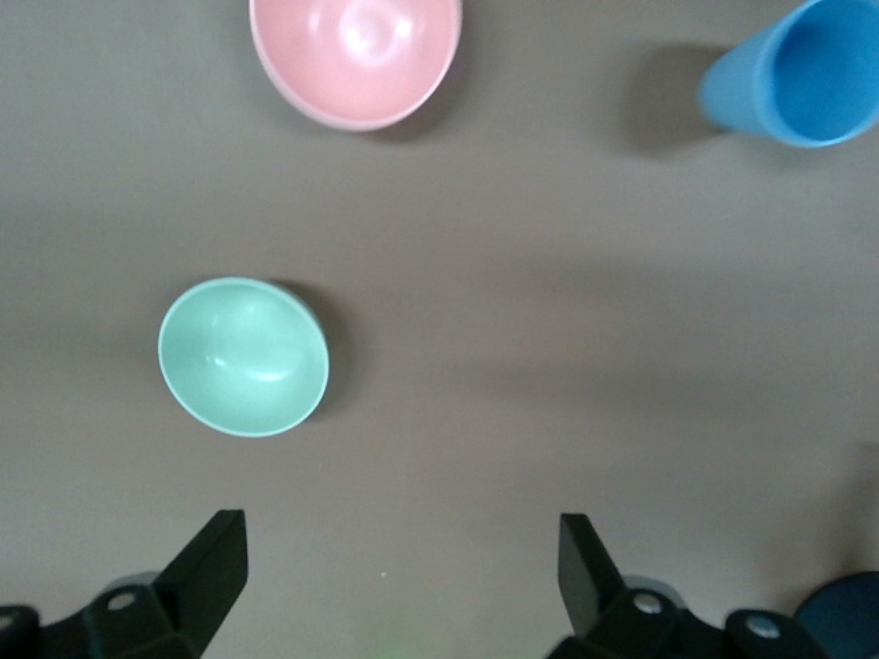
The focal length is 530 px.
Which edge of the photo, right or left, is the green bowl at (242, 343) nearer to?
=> left
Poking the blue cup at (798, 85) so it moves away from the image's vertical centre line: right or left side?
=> left
